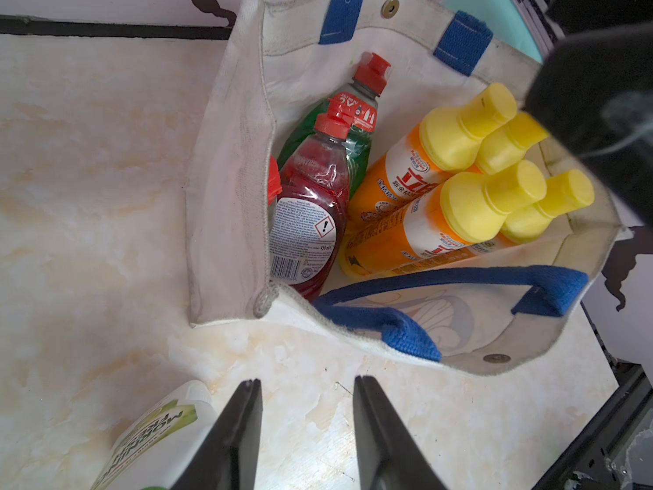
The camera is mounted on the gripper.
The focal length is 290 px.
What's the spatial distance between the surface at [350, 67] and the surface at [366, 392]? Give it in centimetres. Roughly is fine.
Roughly 25 centimetres in a straight line.
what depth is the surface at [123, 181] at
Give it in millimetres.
It's about 304 millimetres away.
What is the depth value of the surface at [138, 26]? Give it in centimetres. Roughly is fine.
Approximately 36 centimetres.
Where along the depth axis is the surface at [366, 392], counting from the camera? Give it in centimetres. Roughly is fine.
Approximately 9 centimetres.
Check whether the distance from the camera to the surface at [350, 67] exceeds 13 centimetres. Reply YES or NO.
YES
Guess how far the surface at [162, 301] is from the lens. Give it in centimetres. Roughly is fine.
Its depth is about 30 centimetres.
